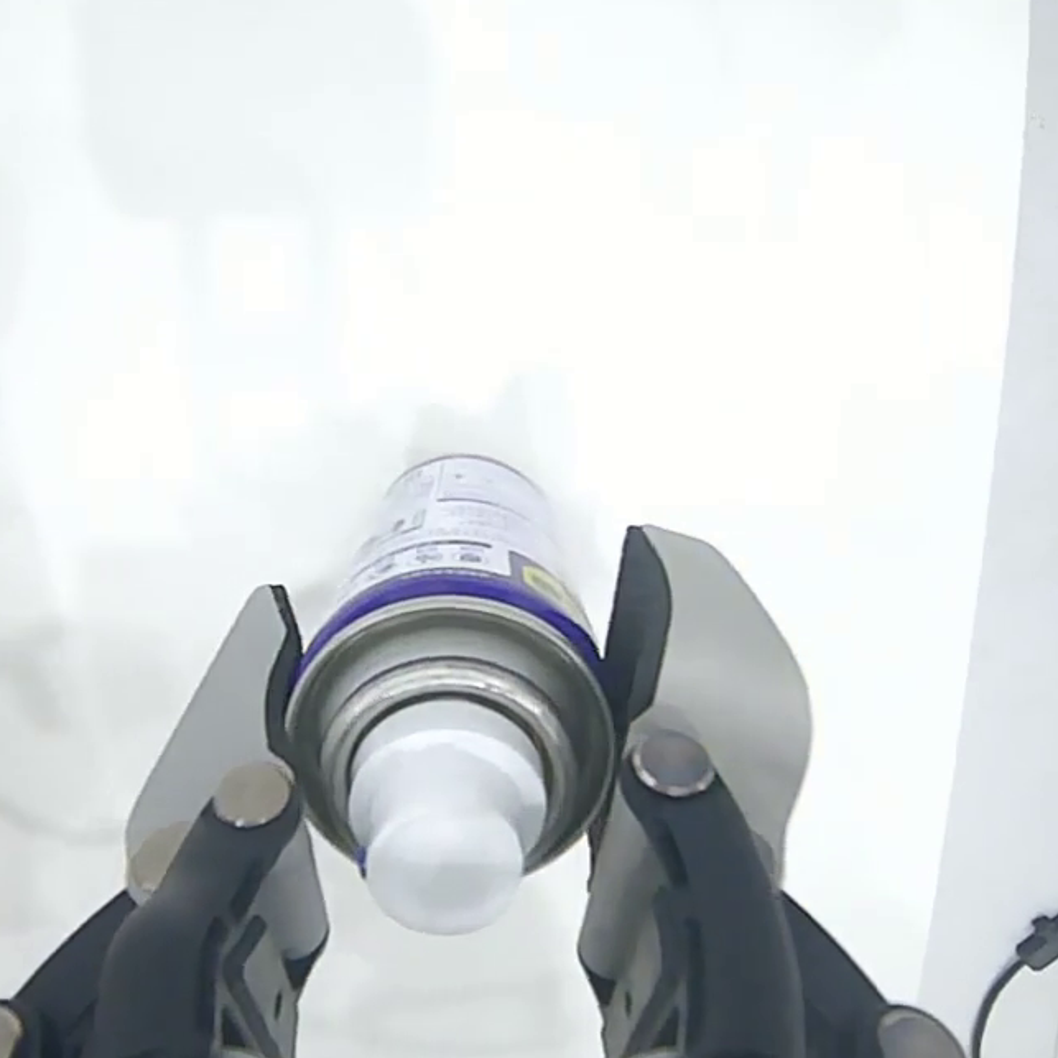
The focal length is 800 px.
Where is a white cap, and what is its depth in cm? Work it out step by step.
Position in the image: (438, 823)
Edges: (446, 698), (446, 933)
Apparent span = 933 - 698 = 235 px
True span ≈ 2.3 cm
Depth = focal length * true span / apparent span = 800 * 2.3 / 235 = 7.8 cm
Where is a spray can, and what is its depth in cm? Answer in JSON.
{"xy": [461, 547], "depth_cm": 10.8}
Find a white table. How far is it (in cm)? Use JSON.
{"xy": [278, 101], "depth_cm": 15.7}
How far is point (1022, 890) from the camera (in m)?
0.949
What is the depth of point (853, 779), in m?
0.215
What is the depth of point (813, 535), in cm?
19.0
